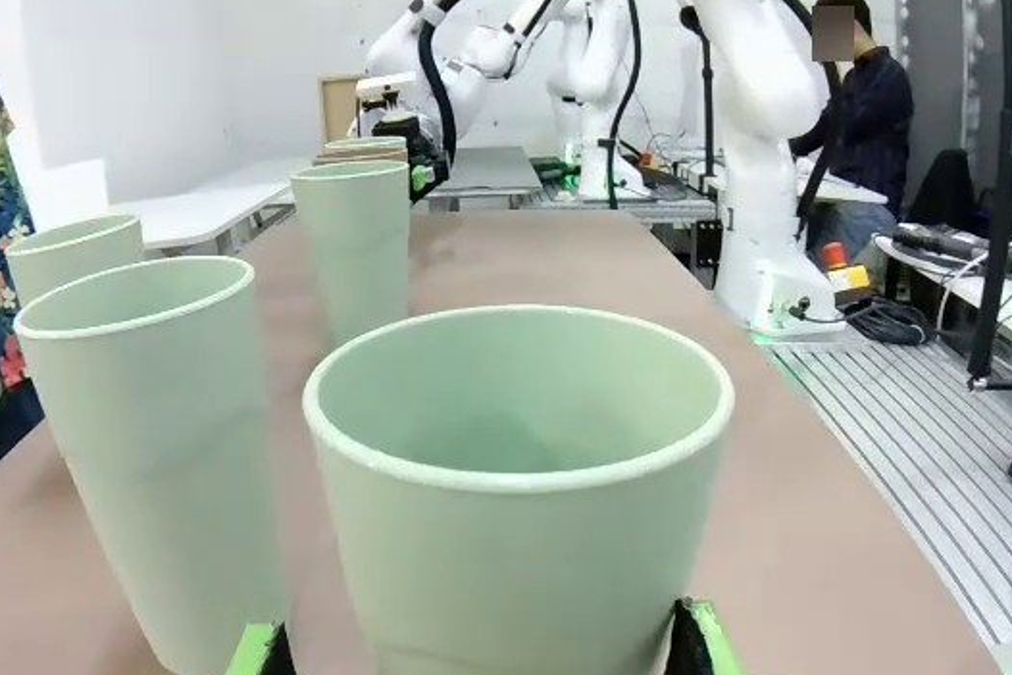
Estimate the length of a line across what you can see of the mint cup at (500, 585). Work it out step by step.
True size: about 7.1 cm
Opposite edges: (358, 621), (698, 536)
Size in the image = sqrt((698 - 358)^2 + (621 - 536)^2) = 350 px
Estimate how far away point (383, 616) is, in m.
0.134
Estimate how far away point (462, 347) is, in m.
0.180
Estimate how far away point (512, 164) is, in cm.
246.8
